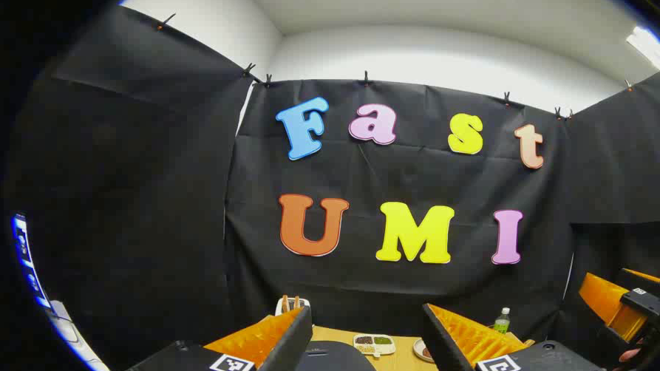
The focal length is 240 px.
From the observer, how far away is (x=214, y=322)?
0.82m

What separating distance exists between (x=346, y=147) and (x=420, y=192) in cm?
38.0

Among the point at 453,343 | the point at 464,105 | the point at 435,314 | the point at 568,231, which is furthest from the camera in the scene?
the point at 464,105

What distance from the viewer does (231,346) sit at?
0.08 metres

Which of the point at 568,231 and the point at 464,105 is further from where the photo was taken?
the point at 464,105

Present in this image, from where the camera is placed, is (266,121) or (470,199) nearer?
(470,199)

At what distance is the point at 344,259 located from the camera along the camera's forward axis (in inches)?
36.45

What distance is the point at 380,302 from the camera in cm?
85.6

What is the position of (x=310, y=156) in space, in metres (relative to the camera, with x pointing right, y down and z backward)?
(-0.087, -0.146, -1.032)

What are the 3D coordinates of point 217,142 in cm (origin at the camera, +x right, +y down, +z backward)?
(-50.8, -22.5, -96.1)

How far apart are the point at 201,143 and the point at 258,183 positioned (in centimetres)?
33.7

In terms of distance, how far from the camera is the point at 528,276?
662mm

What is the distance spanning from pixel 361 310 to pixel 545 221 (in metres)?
0.94

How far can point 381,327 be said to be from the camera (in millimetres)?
829

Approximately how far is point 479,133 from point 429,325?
1.09 m

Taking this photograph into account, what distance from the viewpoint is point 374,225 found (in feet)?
3.07

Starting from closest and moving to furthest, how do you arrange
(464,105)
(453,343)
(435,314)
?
(453,343), (435,314), (464,105)

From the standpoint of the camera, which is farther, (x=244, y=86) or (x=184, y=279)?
(x=244, y=86)

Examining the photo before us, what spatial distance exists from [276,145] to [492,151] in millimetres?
999

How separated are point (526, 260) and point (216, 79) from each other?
1642 millimetres

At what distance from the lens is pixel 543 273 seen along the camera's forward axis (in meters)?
0.62

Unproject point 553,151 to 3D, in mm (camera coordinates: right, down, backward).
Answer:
(1026, -226, -725)

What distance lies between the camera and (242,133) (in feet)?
3.58
